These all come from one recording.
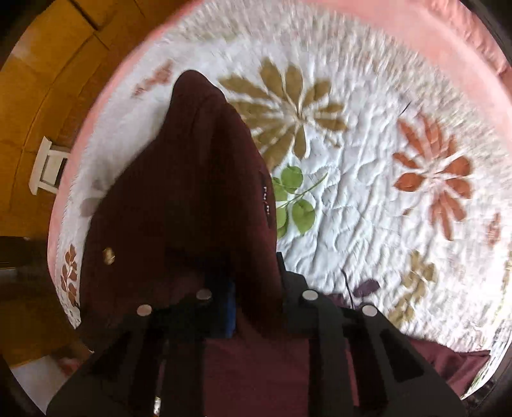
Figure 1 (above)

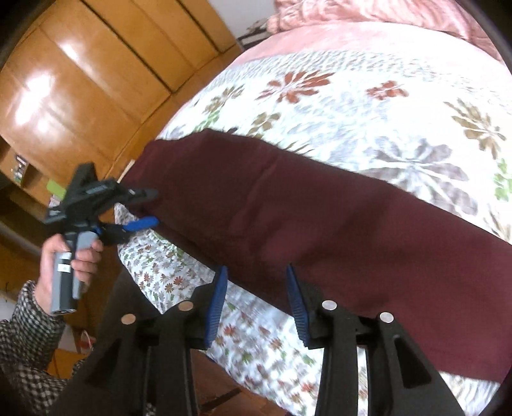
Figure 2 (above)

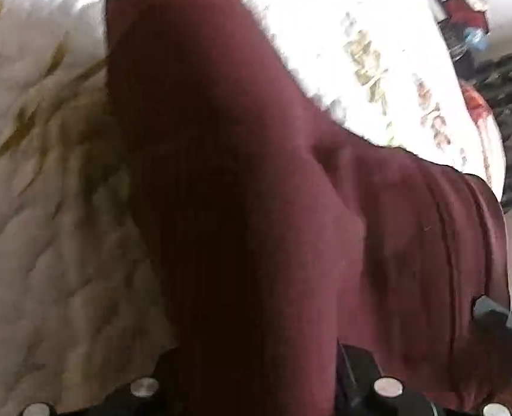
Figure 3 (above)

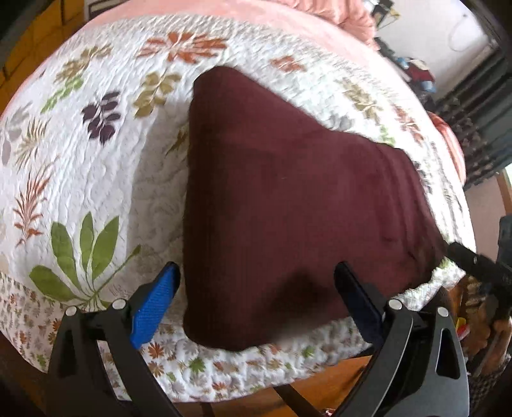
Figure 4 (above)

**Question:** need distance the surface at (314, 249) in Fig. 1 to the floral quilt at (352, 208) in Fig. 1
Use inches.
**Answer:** 2.1 inches.

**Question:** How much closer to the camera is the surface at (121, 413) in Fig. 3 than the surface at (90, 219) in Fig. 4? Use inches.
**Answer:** 2.4 inches.

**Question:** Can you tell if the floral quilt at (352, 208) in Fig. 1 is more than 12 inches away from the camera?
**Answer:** No.

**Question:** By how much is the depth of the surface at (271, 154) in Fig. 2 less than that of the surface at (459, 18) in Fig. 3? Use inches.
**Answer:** 57.6 inches.

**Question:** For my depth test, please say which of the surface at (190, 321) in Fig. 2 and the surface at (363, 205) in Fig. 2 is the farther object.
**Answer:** The surface at (363, 205) in Fig. 2.

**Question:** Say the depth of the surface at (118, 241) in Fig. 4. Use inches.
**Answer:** 5.3 inches.

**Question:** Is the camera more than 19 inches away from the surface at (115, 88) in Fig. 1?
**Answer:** No.

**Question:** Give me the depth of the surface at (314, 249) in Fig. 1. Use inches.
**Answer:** 6.9 inches.

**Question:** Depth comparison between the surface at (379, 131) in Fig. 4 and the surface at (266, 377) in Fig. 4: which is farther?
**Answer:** The surface at (379, 131) in Fig. 4.

